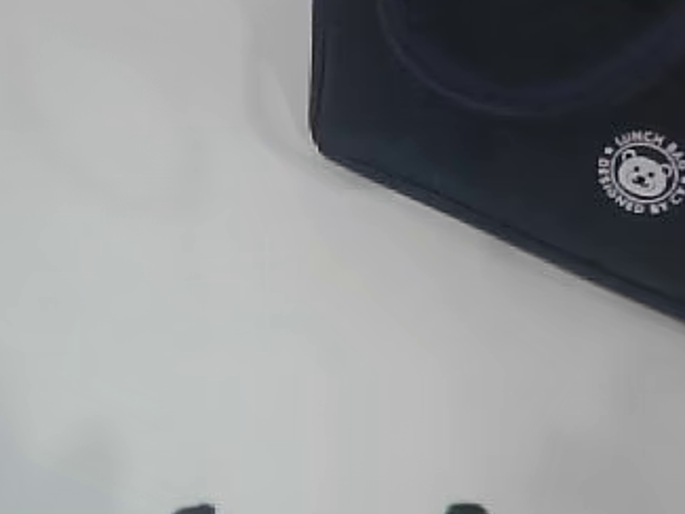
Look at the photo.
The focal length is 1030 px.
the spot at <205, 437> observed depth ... 0.384 m
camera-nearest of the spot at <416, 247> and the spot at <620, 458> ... The spot at <620, 458>
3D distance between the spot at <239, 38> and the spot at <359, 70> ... 0.131 m
